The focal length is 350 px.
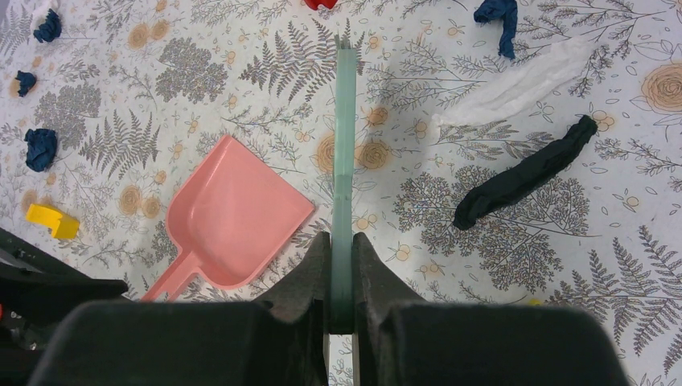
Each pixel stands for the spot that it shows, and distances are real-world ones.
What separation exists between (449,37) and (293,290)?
0.32m

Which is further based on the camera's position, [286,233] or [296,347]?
[286,233]

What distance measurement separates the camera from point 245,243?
0.38 m

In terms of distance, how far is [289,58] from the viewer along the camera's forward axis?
393 mm

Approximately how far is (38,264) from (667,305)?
28.36 inches

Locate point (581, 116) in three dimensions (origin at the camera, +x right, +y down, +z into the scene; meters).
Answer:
(0.193, -0.066, 0.281)

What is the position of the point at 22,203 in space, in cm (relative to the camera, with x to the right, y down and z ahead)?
(-49.9, 0.9, 53.3)

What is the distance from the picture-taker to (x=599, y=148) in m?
0.27

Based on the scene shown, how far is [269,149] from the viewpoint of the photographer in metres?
0.38

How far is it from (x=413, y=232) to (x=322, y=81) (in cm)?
18.7

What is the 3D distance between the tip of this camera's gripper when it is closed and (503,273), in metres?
0.19

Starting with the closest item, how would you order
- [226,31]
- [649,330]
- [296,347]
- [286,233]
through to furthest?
1. [296,347]
2. [649,330]
3. [286,233]
4. [226,31]

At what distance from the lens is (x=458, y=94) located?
1.049 ft

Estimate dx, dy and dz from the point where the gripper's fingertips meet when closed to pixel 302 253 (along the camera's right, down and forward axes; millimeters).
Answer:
(-41, 39, 201)

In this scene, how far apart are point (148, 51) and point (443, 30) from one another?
400 mm

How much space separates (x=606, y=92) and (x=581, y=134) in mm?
43

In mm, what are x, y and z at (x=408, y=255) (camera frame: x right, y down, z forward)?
(58, 53, 314)

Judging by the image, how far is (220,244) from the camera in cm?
38.9

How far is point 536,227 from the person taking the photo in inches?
11.06

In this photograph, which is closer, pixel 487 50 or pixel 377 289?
pixel 377 289

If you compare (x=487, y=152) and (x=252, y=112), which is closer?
(x=487, y=152)

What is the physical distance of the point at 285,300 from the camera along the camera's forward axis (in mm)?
77

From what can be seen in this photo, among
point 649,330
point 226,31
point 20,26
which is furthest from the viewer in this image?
point 20,26

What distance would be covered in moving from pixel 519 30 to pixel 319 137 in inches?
8.23

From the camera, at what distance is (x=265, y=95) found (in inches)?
15.64

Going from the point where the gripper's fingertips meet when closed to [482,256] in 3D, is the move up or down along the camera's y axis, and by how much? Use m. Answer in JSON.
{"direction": "down", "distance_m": 0.032}

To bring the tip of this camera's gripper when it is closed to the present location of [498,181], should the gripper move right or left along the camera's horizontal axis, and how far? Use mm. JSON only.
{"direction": "right", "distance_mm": 124}
